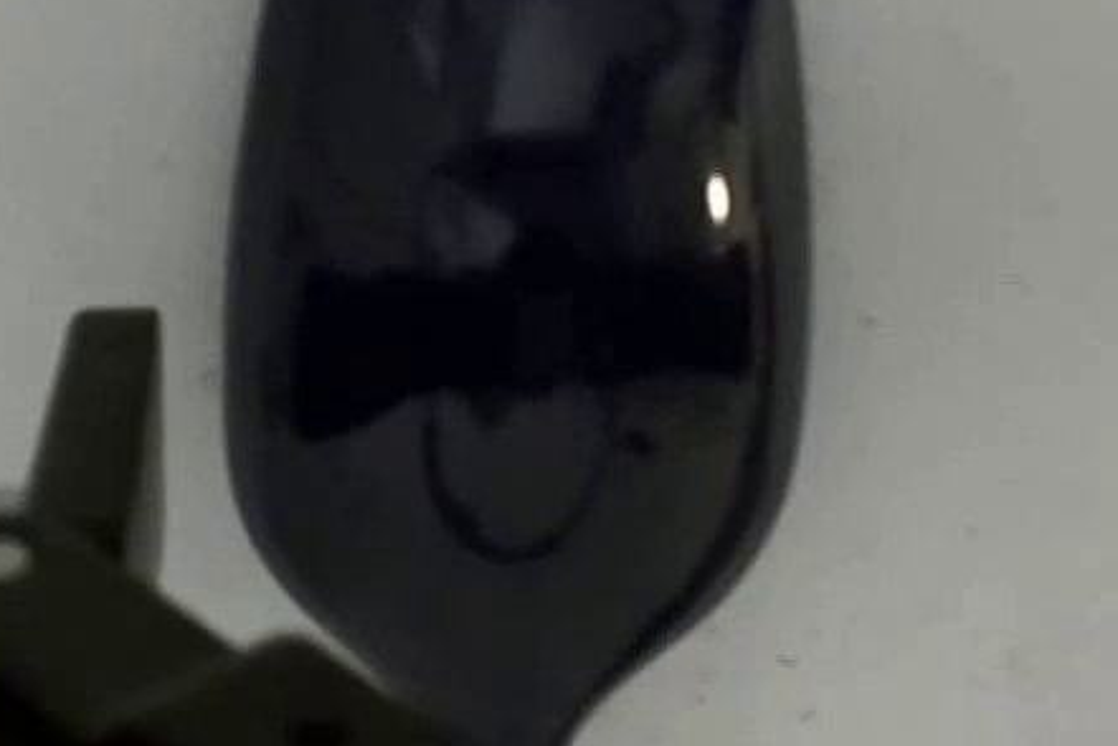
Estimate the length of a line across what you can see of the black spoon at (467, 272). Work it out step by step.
Real size ~ 5.0 cm
Edge pixels: (232, 266), (805, 281)
Size in pixels = sqrt((805 - 232)**2 + (281 - 266)**2) = 573 px
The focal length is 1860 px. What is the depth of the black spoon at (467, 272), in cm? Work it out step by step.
Depth = focal length * real size / size in pixels = 1860 * 5.0 / 573 = 16.2 cm
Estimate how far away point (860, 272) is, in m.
0.178
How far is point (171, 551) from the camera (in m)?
0.192
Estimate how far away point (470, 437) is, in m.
0.163
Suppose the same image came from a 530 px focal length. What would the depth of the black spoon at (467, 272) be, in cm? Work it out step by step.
Depth = focal length * real size / size in pixels = 530 * 5.0 / 573 = 4.6 cm
